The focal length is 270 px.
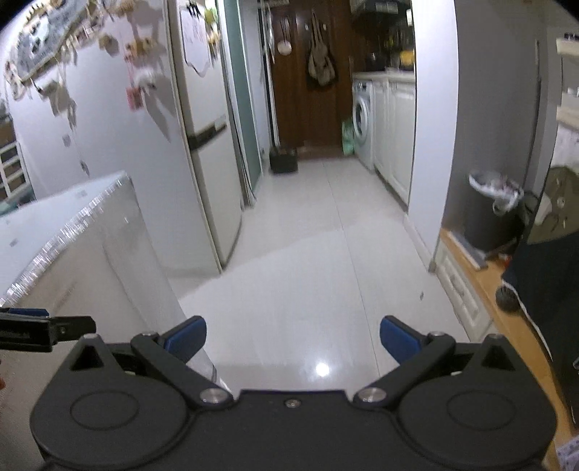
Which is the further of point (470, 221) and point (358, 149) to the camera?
point (358, 149)

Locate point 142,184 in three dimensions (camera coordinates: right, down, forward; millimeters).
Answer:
(-707, -306, 1060)

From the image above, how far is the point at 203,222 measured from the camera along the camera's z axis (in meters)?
1.190

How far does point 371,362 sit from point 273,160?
79.28 inches

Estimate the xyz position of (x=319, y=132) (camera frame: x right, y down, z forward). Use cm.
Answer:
(26.1, -137.7, 289.4)

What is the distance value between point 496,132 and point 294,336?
1.180m

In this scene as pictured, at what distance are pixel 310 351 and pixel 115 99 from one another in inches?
51.81

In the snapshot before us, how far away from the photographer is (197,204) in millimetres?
1131

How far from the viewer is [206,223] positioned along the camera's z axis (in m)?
1.212

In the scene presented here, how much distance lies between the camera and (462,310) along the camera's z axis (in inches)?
37.19

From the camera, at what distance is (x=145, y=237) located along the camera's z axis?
21.60 inches

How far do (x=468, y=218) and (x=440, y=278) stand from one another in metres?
0.337

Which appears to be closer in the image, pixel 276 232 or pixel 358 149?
pixel 276 232

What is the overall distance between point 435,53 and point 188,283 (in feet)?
5.370

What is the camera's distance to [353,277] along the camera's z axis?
4.190 ft

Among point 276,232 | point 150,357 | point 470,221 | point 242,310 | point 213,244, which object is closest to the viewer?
point 150,357

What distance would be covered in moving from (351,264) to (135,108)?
1.247 m

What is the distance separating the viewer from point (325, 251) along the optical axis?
1.463m

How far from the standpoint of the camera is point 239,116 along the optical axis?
1618 millimetres

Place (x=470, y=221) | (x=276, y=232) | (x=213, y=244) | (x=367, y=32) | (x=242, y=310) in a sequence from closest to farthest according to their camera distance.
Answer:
(x=470, y=221)
(x=242, y=310)
(x=213, y=244)
(x=276, y=232)
(x=367, y=32)

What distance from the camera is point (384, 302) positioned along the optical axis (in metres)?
1.126

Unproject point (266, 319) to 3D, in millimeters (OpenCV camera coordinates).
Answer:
(-128, 286, 1112)

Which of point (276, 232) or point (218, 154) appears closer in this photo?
point (218, 154)
